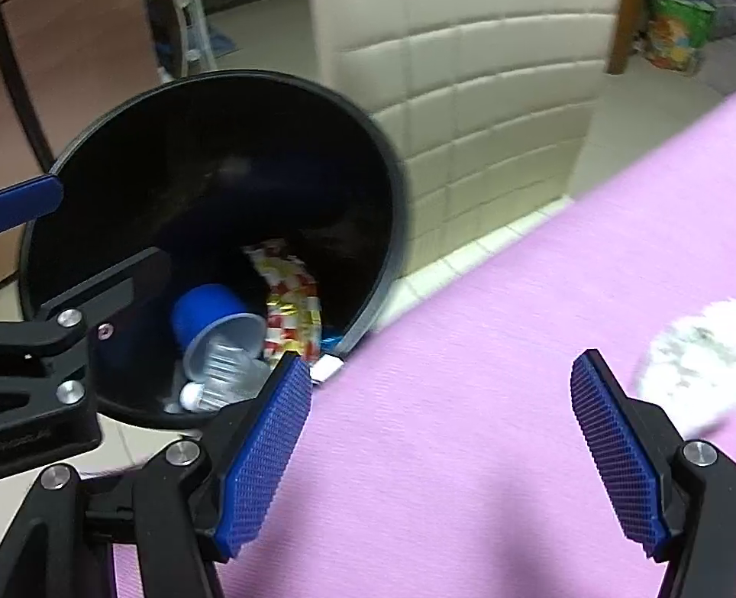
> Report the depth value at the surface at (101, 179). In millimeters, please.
About 265 mm.
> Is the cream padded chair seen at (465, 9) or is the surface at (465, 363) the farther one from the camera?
The cream padded chair seen at (465, 9).
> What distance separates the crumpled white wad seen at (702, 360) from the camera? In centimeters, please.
About 15.2 cm.
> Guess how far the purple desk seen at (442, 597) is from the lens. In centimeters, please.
About 13.3 cm.
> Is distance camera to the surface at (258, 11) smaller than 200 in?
Yes.
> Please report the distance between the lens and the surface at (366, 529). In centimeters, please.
About 14.9 cm.
